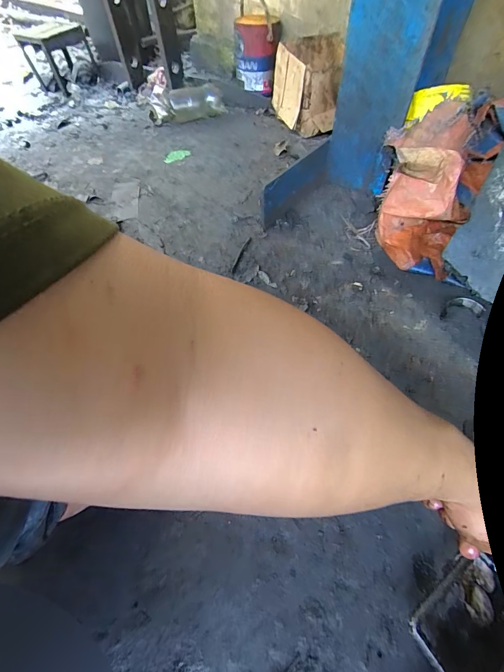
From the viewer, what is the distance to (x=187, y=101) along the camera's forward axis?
1.05 m

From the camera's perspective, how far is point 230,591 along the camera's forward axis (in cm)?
38.8

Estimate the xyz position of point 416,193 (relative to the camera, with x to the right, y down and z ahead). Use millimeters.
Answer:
(372, -322, 711)

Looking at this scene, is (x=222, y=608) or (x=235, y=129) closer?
(x=222, y=608)

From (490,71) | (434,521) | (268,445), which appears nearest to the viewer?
(268,445)

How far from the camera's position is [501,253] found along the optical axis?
590 mm

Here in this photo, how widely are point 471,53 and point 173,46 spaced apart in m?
0.94

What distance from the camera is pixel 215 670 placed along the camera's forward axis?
1.143 ft

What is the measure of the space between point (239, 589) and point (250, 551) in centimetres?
4.1

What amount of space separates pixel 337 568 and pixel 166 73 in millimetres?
1544

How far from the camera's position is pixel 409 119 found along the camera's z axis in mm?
689

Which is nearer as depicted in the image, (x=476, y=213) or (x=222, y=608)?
(x=222, y=608)

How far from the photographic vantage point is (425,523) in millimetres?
413

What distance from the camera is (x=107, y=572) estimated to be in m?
0.40

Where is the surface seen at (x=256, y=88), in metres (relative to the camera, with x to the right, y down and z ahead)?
(0.018, -0.933, 1.185)

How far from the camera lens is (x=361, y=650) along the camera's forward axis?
35.1cm

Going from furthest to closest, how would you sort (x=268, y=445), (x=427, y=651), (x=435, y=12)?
(x=435, y=12)
(x=427, y=651)
(x=268, y=445)

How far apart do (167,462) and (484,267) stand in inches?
28.54

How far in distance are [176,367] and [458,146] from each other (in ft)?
2.89

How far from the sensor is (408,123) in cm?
68.3

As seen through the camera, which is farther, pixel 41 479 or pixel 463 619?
pixel 463 619

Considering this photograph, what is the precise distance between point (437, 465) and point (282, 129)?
46.43 inches

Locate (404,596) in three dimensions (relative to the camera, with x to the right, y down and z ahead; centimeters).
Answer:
(18.3, 31.2, 37.7)
